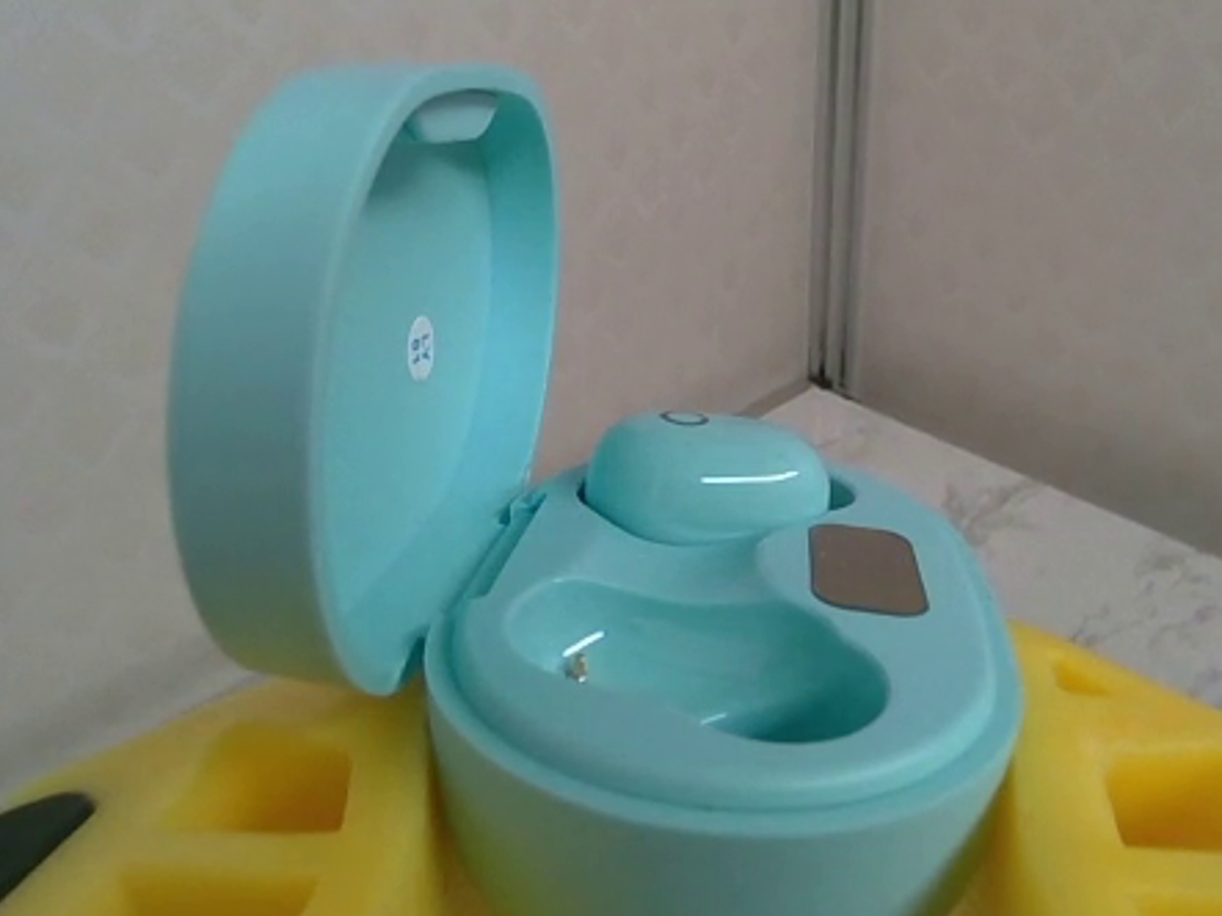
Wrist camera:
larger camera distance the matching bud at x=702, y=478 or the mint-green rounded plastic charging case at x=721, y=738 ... the matching bud
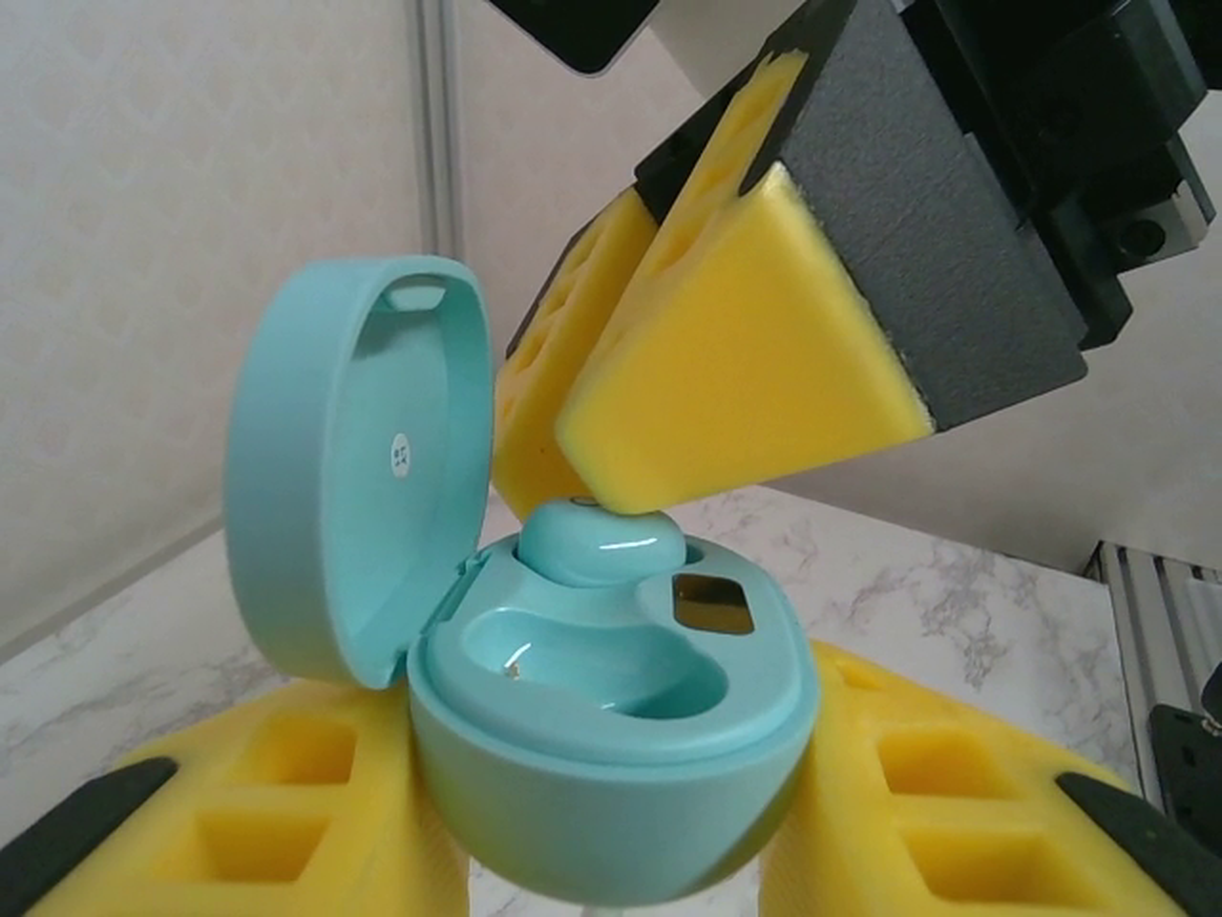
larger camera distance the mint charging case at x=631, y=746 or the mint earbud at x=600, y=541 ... the mint earbud
